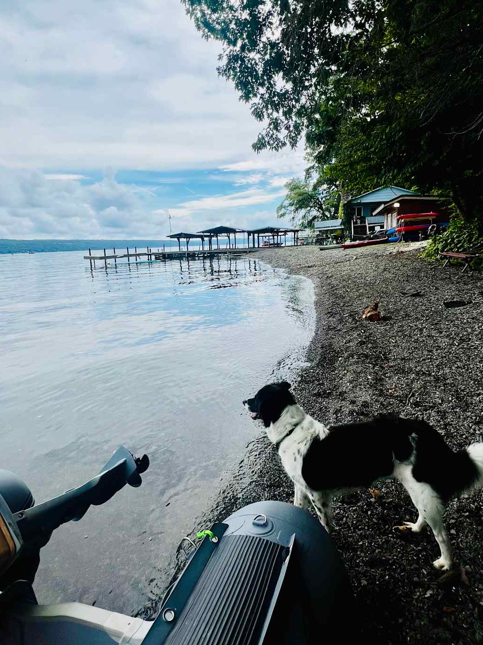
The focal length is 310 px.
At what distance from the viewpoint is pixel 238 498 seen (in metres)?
3.64

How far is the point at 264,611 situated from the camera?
122 cm

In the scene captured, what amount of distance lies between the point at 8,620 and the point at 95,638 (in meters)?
0.38

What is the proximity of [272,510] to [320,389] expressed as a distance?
4043 mm

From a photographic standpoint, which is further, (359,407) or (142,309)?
(142,309)

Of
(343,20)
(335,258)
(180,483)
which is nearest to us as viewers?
(180,483)

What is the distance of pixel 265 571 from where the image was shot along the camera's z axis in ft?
4.55

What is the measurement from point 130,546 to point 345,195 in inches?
1777

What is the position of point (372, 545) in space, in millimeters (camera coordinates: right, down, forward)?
(1062, 1789, 2649)

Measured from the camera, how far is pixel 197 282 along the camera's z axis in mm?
26496

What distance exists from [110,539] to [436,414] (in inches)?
163

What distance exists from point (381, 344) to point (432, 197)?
26213 mm

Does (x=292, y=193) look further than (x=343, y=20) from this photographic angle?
Yes

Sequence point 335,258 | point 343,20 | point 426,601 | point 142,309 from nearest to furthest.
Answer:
point 426,601 → point 343,20 → point 142,309 → point 335,258

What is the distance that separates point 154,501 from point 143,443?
131cm

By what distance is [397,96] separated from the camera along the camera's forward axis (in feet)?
24.7

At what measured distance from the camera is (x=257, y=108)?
9.93m

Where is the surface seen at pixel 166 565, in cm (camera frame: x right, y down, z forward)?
(-71, 224, 304)

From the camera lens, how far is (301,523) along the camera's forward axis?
5.86 ft

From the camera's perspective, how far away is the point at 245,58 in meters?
8.58

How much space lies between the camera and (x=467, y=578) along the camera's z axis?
226 cm

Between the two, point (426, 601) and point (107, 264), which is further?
point (107, 264)

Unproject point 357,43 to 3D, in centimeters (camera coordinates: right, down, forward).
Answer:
(278, -671, 700)
